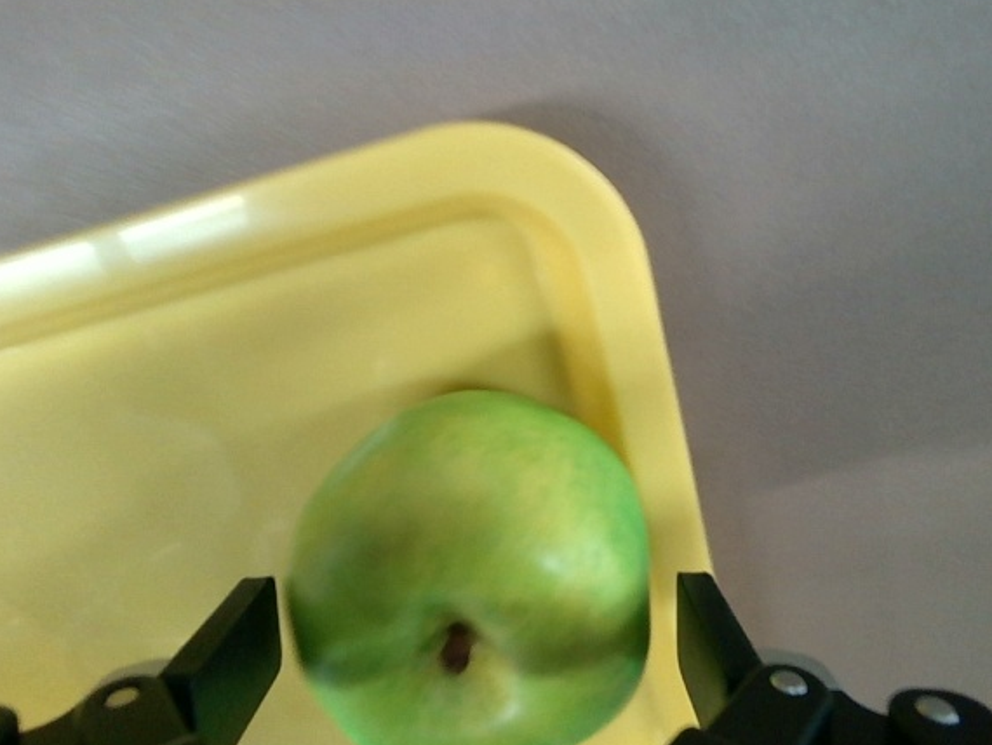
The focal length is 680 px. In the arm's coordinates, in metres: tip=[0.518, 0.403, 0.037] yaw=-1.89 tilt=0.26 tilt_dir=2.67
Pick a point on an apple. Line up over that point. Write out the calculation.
Apple: pixel (470, 575)
Going straight down, the gripper lands at: (478, 587)
Gap right in the picture ≈ 0.002 m
Gap up in the picture ≈ 0.027 m
Picture right, in the arm's axes = (cos(yaw), sin(yaw)) = (cos(-1.89), sin(-1.89)) = (-0.314, -0.949)
Picture up, in the arm's axes = (-sin(yaw), cos(yaw)) = (0.949, -0.314)
Move = gap right * picture right + gap up * picture up = 0.002 * (-0.314, -0.949) + 0.027 * (0.949, -0.314) = (0.025, -0.010) m
New position = tip + move = (0.518, 0.403) + (0.025, -0.010) = (0.543, 0.393) m
Length of the move = sqrt(0.025^2 + (-0.010)^2) = 0.027 m
Lined up to begin with (within 0.02 m)? 0.027 >= 0.02, so no
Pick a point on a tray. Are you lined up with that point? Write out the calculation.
Tray: pixel (173, 366)
Going straight down, the gripper lands at: (478, 587)
Gap right in the picture ≈ -0.082 m
Gap up in the picture ≈ 0.047 m
Picture right, in the arm's axes = (cos(yaw), sin(yaw)) = (cos(-1.89), sin(-1.89)) = (-0.314, -0.949)
Picture up, in the arm's axes = (-sin(yaw), cos(yaw)) = (0.949, -0.314)
Move = gap right * picture right + gap up * picture up = -0.082 * (-0.314, -0.949) + 0.047 * (0.949, -0.314) = (0.070, 0.063) m
New position = tip + move = (0.518, 0.403) + (0.070, 0.063) = (0.588, 0.466) m
Length of the move = sqrt(0.070^2 + 0.063^2) = 0.094 m
Lined up (within 0.02 m)? 0.094 >= 0.02, so no
